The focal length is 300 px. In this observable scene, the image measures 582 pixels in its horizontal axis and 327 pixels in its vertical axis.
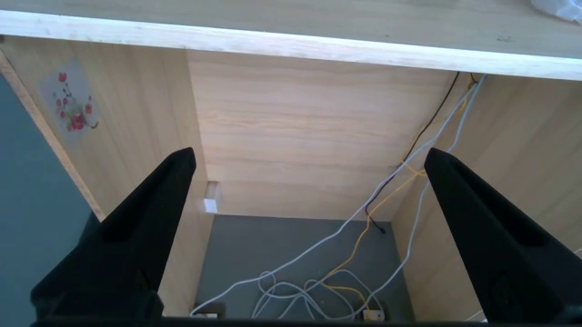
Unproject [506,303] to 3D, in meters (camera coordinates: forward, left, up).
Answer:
(0.085, -0.060, -0.035)

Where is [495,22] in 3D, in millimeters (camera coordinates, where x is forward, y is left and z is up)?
(283, -192, 145)

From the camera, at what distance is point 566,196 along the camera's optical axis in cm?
54.4

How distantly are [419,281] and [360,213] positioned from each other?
30.8 cm

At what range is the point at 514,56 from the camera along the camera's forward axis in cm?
25.0

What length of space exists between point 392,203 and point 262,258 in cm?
52.1

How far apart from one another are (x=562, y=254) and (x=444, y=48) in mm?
213

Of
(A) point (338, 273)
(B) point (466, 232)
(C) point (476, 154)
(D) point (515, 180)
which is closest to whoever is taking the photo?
(B) point (466, 232)

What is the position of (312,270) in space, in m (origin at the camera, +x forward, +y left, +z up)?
(1.080, -0.077, -0.337)

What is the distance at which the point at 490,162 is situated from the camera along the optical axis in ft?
2.333

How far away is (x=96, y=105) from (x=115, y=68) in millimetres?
69

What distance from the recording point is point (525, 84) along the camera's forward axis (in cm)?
62.3

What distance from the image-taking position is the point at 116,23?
23.6cm

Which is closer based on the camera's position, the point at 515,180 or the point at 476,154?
the point at 515,180

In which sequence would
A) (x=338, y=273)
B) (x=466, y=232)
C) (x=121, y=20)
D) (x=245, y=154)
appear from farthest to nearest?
1. (x=338, y=273)
2. (x=245, y=154)
3. (x=121, y=20)
4. (x=466, y=232)

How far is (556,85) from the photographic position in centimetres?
56.5

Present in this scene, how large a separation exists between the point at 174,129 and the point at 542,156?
751mm

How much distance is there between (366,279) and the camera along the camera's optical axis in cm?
108.1

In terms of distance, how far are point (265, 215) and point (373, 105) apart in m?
0.603

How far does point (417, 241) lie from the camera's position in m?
1.021

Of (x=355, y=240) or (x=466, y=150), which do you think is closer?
(x=466, y=150)

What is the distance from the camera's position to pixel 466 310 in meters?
0.790

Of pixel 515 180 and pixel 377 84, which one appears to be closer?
pixel 515 180
